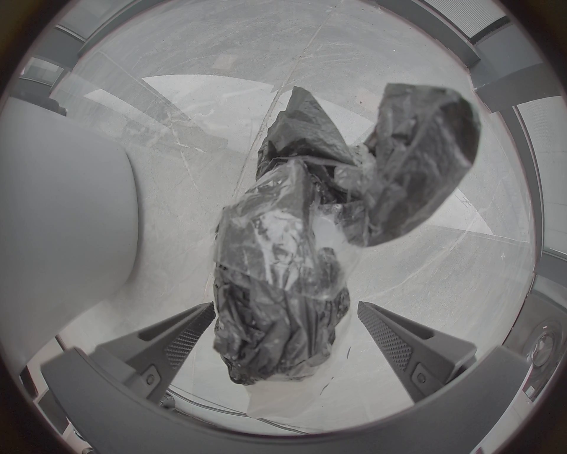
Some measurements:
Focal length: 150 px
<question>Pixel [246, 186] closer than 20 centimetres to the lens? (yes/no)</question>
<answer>yes</answer>
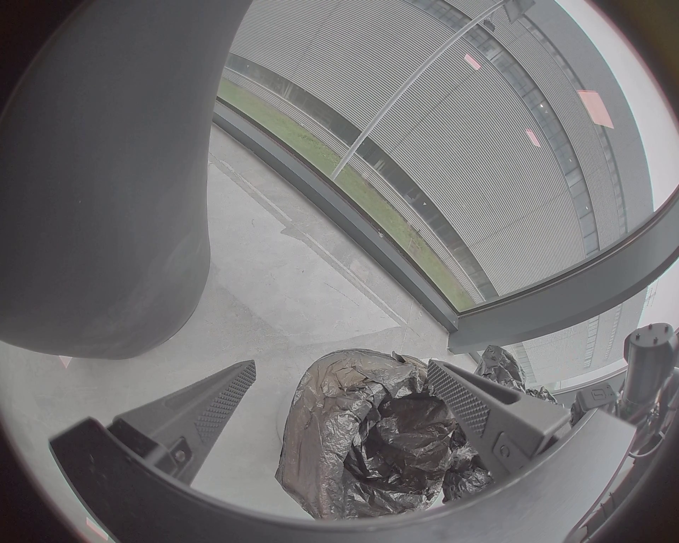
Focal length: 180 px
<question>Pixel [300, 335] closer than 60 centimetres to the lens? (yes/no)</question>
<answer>yes</answer>
